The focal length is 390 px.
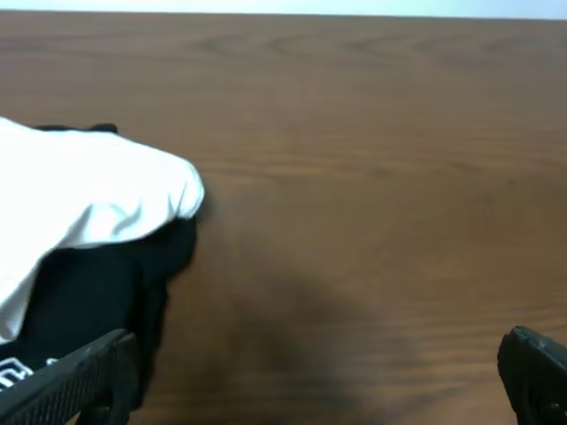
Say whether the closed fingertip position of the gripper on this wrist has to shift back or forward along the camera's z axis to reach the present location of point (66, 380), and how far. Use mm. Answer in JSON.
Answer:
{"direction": "back", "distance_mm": 21}

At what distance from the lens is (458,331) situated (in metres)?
0.238

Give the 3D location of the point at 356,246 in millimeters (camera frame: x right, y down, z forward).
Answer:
(55, 25, 282)

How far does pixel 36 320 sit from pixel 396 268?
21.2 centimetres

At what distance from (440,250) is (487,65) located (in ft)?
1.084

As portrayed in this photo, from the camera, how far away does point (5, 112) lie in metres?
0.382

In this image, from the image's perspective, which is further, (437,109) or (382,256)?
(437,109)

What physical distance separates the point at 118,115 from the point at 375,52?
0.315 meters

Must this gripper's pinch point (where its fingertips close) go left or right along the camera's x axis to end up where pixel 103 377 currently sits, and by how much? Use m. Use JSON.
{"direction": "left", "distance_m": 0.046}

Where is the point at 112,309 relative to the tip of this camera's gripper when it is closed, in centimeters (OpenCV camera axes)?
(-9.0, 1.3, 9.8)

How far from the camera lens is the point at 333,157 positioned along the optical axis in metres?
0.348

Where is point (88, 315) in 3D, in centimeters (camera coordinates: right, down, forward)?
(-9.1, 4.9, 18.9)

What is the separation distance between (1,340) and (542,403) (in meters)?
0.208

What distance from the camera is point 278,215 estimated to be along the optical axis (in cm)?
30.2

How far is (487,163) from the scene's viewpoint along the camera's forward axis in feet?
1.139

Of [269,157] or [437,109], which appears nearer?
[269,157]

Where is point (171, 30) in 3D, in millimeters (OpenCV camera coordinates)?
(-142, -236, 509)

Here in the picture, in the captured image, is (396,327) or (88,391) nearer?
(88,391)

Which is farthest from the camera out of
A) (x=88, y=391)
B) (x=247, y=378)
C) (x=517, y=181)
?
(x=517, y=181)

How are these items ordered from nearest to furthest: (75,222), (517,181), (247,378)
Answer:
(75,222)
(247,378)
(517,181)

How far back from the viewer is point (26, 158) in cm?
23.6

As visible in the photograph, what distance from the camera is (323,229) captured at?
0.959 feet

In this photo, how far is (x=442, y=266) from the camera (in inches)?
10.64

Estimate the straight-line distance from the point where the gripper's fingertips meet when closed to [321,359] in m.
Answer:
0.144

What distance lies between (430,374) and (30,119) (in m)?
0.400

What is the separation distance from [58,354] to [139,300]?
0.142 ft

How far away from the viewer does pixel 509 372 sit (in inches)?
3.46
